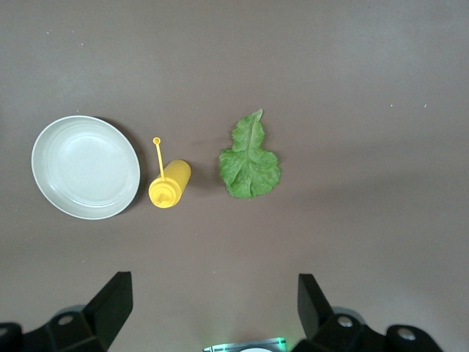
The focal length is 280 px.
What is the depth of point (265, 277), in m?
0.617
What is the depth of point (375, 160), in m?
0.553
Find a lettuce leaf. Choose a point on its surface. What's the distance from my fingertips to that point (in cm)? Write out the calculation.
Where the fingertips would meet: at (217, 280), depth ≈ 16.4 cm
Lettuce leaf: at (249, 157), depth ≈ 52.6 cm
Forward = object depth − fingertip depth = 52.6 − 16.4 = 36.2 cm
Right of the fingertips ≈ 3.5 cm
Down from the fingertips ≈ -9.7 cm
Distance = √(forward² + right² + down²) = √(36.2² + 3.5² + (-9.7)²) = 37.6 cm
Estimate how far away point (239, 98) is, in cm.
52.0
